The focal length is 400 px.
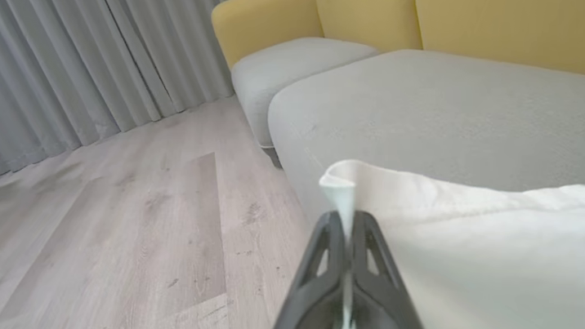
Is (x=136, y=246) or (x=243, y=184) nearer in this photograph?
(x=136, y=246)

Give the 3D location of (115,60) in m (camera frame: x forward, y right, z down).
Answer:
(3.168, -1.294, -0.762)

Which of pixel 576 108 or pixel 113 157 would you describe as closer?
pixel 576 108

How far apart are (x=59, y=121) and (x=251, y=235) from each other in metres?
2.61

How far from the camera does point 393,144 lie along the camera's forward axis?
62.9 cm

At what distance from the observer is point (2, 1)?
2940 mm

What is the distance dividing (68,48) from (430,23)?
2.76 m

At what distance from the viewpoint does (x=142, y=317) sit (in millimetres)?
1044

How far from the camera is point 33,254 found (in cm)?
165.1

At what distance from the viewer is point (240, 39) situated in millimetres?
2476

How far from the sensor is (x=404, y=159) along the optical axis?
1.871 feet

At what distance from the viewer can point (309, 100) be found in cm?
104.0

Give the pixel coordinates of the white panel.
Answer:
(524, 305)

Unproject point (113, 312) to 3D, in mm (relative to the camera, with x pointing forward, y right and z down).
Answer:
(1109, -479, 400)

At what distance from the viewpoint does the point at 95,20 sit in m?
3.07

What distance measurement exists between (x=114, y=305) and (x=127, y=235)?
439 mm

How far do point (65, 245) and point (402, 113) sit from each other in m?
1.45

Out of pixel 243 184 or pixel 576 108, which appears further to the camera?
pixel 243 184
